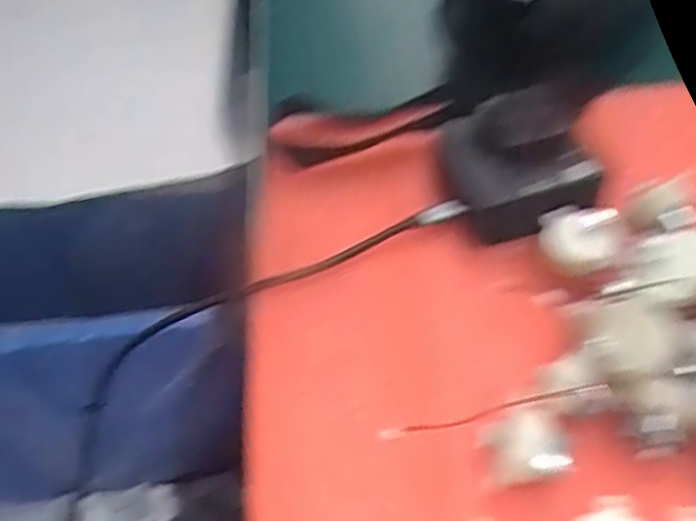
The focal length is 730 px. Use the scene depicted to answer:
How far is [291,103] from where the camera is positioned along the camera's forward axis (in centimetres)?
45.5

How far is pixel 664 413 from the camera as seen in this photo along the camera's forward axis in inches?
11.62

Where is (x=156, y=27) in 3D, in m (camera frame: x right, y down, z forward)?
(-0.277, -0.337, 1.058)

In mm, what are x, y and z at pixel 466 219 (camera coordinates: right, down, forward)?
(63, -22, 392)

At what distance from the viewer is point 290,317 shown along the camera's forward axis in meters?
0.361

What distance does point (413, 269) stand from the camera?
1.250 ft

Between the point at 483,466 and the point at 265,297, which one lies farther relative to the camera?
the point at 265,297

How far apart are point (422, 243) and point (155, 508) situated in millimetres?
478

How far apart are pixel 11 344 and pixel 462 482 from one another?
0.421 meters

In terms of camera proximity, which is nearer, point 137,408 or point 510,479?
point 510,479

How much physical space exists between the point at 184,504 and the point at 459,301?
1.563 ft

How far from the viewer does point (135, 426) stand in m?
0.668

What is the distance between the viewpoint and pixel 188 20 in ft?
3.568

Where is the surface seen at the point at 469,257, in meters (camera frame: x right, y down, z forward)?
(0.064, -0.002, 0.384)

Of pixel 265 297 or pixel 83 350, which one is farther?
pixel 83 350

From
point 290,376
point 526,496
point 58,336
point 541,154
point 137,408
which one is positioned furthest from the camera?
point 137,408

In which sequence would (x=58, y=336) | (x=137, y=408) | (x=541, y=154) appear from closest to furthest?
(x=541, y=154)
(x=58, y=336)
(x=137, y=408)

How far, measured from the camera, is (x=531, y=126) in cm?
38.8

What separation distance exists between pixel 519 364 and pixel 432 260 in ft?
0.256

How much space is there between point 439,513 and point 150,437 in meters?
0.449

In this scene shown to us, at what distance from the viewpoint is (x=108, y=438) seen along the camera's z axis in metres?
0.671

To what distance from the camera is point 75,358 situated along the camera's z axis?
598 mm

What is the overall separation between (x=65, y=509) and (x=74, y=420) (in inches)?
5.51
